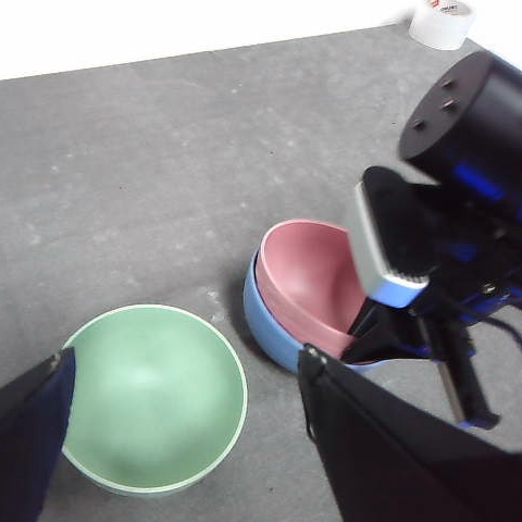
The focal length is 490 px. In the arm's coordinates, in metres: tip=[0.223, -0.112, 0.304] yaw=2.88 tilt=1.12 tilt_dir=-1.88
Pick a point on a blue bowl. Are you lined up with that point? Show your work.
Blue bowl: at (262, 327)
Where the gripper would land if it went straight down: below the image
Gap right in the image ≈ 0.083 m
Gap up in the image ≈ 0.177 m
Image right, in the arm's axes = (cos(yaw), sin(yaw)) = (cos(2.88), sin(2.88)) = (-0.966, 0.259)
Image up, in the arm's axes = (-sin(yaw), cos(yaw)) = (-0.259, -0.966)
Move = gap right × image right + gap up × image up = 0.083 × (-0.966, 0.259) + 0.177 × (-0.259, -0.966) = (-0.126, -0.149) m
Goal = tip + move = (0.223, -0.112) + (-0.126, -0.149) = (0.097, -0.261) m
Length of the move = √((-0.126)² + (-0.149)²) = 0.195 m
Lined up (within 0.02 m)? 0.195 ≥ 0.02, so no
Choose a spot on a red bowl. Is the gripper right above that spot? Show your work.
Red bowl: at (311, 273)
Where the gripper would land if it went straight down: below the image
Gap right in the image ≈ 0.143 m
Gap up in the image ≈ 0.257 m
Image right, in the arm's axes = (cos(yaw), sin(yaw)) = (cos(2.88), sin(2.88)) = (-0.966, 0.259)
Image up, in the arm's axes = (-sin(yaw), cos(yaw)) = (-0.259, -0.966)
Move = gap right × image right + gap up × image up = 0.143 × (-0.966, 0.259) + 0.257 × (-0.259, -0.966) = (-0.205, -0.211) m
Goal = tip + move = (0.223, -0.112) + (-0.205, -0.211) = (0.018, -0.323) m
Length of the move = √((-0.205)² + (-0.211)²) = 0.294 m
Lined up (within 0.02 m)? 0.294 ≥ 0.02, so no
